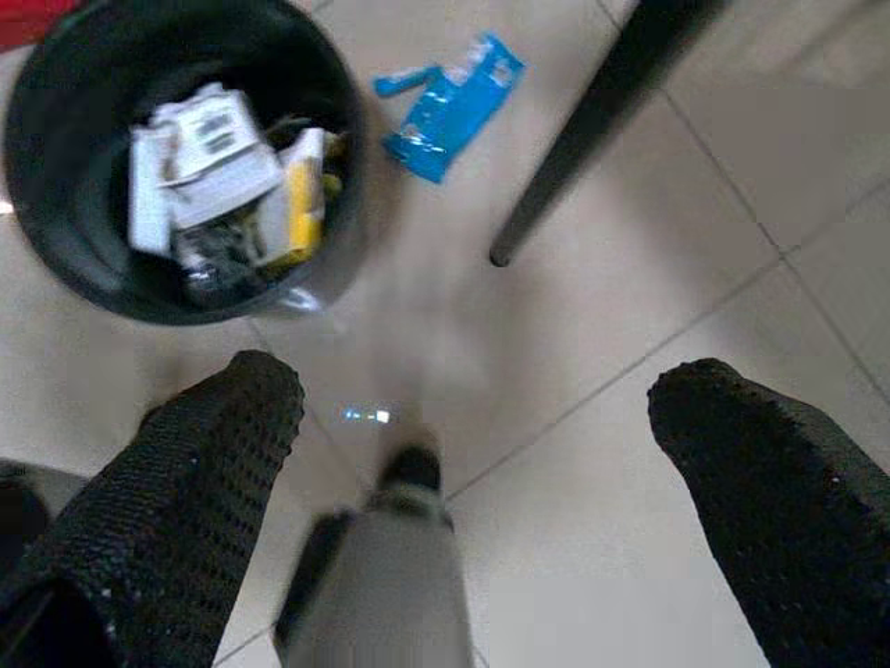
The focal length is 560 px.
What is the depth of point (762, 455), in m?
0.075
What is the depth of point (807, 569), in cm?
6.7
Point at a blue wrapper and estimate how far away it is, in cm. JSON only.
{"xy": [454, 107], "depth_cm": 62.4}
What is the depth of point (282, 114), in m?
0.525
